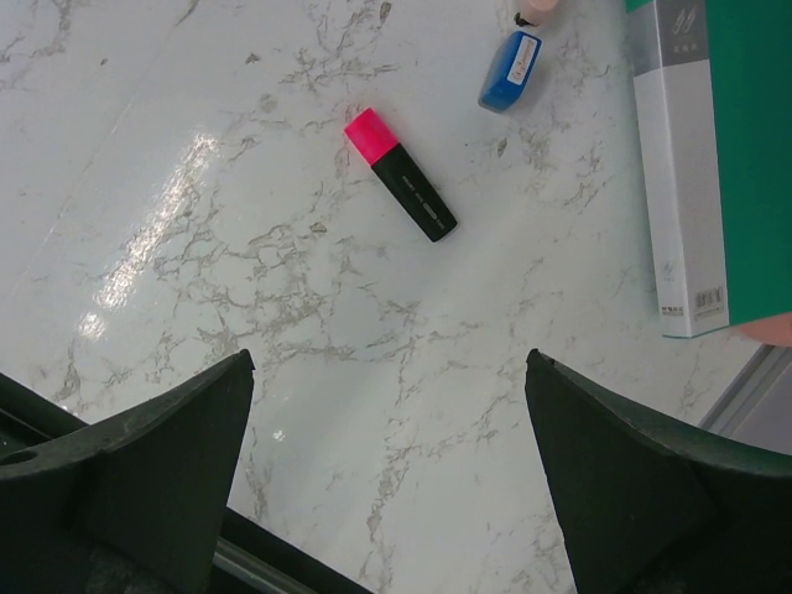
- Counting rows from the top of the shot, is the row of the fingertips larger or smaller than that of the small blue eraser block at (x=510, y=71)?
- Larger.
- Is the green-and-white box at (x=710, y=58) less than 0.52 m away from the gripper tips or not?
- Yes.
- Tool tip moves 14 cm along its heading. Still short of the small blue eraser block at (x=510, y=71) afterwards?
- Yes.
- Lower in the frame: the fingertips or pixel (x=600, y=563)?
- Pixel (x=600, y=563).
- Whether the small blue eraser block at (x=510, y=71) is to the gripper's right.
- Yes.
